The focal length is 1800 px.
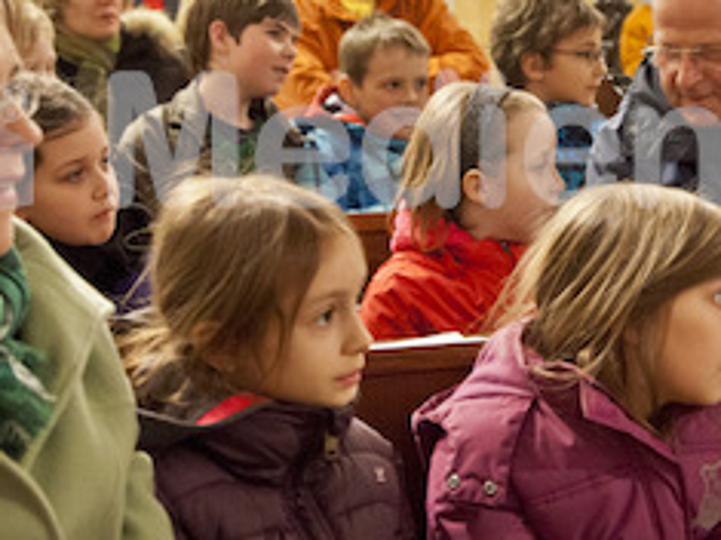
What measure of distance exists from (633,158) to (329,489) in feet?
5.05

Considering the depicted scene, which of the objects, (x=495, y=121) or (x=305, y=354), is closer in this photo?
(x=305, y=354)

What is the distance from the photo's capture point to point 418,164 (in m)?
3.54

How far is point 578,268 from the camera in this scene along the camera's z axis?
259cm

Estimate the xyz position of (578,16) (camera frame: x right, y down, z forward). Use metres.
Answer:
(0.61, -0.71, 5.03)

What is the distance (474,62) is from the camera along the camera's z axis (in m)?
5.95

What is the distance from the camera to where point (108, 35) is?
18.0ft

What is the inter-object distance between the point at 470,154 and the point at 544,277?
87 cm

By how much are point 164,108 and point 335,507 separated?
7.71 ft

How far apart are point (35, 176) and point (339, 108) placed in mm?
1897

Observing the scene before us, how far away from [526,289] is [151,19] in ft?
10.7

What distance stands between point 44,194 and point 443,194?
74 cm

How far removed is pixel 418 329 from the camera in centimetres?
346

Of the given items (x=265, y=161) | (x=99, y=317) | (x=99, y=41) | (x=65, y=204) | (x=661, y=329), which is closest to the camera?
(x=99, y=317)

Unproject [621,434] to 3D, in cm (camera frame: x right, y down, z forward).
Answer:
(37, 23, 254)

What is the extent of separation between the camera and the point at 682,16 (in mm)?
3601

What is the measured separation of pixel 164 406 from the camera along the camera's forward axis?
2383 mm

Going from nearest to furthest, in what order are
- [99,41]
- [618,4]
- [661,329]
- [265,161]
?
[661,329], [265,161], [99,41], [618,4]

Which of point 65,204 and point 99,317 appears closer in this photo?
point 99,317

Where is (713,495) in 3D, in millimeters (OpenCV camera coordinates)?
(514, 329, 2618)

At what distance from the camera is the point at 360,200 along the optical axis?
198 inches

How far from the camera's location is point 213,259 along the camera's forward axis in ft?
7.70

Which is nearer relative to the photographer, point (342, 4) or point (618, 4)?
point (342, 4)
